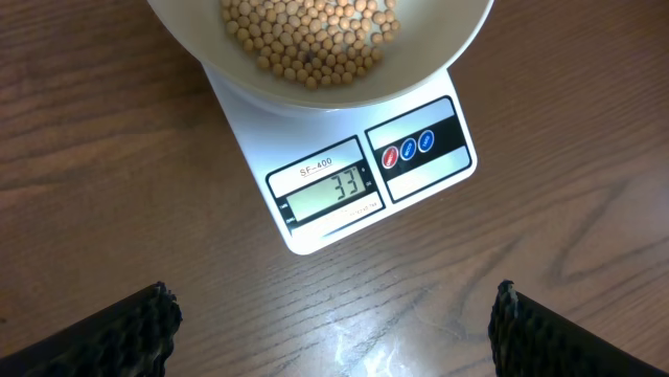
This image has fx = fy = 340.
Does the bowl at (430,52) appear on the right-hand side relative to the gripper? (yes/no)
Yes.
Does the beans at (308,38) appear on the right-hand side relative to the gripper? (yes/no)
No.
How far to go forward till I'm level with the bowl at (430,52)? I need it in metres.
About 0.115 metres.
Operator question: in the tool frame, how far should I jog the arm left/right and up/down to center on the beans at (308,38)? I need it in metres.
0.016 metres left; 0.064 metres up.
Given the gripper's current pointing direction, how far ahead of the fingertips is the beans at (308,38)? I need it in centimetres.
About 14.7 centimetres.
